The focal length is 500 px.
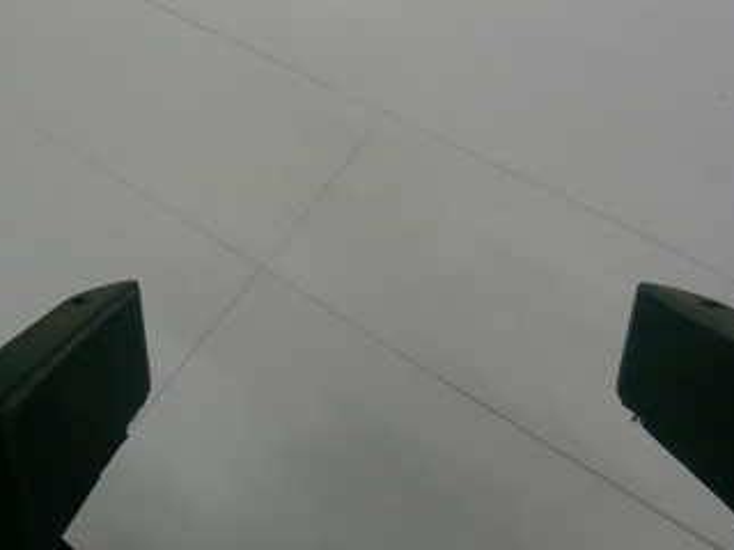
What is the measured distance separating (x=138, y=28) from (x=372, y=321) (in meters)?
0.197

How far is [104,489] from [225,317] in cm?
6.9

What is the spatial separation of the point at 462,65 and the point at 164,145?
144mm

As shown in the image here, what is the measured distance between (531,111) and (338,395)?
0.153 meters

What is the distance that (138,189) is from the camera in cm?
20.6

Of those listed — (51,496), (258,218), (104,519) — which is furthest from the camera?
(258,218)

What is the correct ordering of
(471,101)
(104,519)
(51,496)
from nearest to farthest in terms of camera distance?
(51,496) < (104,519) < (471,101)

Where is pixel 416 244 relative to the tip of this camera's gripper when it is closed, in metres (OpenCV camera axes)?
(0.017, -0.019, 0.085)

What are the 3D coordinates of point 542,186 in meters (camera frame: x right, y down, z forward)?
(0.072, -0.037, 0.211)

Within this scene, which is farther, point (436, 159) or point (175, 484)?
point (436, 159)

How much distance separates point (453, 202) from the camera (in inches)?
8.13

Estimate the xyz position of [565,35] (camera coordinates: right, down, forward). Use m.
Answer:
(0.097, -0.118, 0.250)

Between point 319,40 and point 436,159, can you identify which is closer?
point 436,159

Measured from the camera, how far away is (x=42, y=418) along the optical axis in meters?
0.060

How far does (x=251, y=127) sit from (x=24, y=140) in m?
0.104

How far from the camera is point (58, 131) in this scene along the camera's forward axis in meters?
0.218

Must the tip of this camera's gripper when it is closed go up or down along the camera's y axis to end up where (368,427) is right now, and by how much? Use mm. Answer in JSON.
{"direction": "down", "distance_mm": 45}

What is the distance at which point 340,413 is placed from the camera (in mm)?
170

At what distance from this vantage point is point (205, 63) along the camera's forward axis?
0.779 feet

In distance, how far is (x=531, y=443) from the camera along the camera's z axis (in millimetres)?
168

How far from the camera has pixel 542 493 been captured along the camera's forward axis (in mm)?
161

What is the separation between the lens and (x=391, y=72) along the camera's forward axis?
0.777ft

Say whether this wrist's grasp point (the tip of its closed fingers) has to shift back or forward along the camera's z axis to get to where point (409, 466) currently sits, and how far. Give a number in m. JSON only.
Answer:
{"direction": "forward", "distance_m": 0.050}

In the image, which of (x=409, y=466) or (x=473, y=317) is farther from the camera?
(x=473, y=317)

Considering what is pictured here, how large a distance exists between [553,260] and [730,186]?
0.085 metres

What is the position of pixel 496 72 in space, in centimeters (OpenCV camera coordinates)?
(6.1, -9.6, 23.8)

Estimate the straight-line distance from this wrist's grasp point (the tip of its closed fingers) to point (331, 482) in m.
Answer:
0.078
